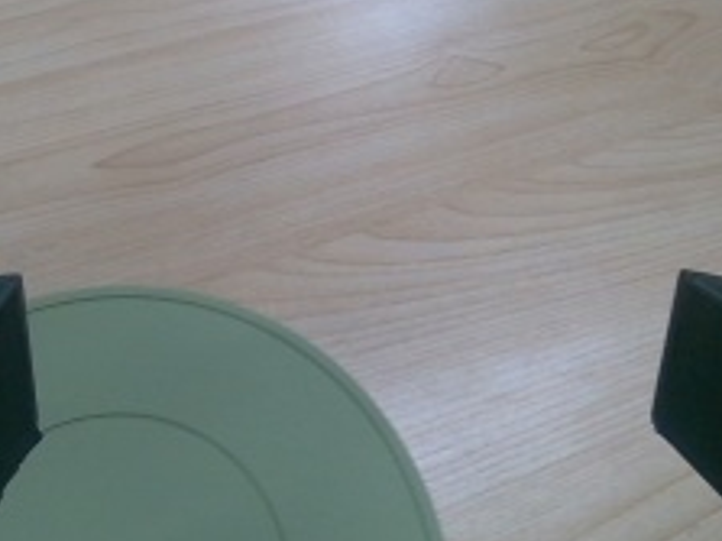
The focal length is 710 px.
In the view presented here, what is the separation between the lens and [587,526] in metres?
0.19

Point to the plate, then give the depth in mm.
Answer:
(215, 519), 166 mm

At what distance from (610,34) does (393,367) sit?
0.595ft

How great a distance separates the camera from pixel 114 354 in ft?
0.60

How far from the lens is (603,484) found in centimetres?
19.6

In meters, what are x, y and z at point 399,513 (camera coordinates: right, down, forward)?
(0.009, 0.060, 0.176)

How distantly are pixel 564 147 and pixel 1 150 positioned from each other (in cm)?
19.4

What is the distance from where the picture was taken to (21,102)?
0.23m

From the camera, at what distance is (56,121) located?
0.743ft

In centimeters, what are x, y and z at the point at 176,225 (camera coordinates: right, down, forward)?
(-5.8, -1.4, 21.4)

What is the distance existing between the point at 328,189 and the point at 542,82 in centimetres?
10.1

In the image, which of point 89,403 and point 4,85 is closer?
point 89,403

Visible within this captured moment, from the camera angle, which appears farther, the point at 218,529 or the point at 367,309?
the point at 367,309

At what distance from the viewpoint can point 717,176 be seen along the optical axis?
265mm

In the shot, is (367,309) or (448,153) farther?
(448,153)

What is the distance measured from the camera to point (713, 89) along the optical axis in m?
0.29

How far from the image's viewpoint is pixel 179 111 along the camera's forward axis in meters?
0.24
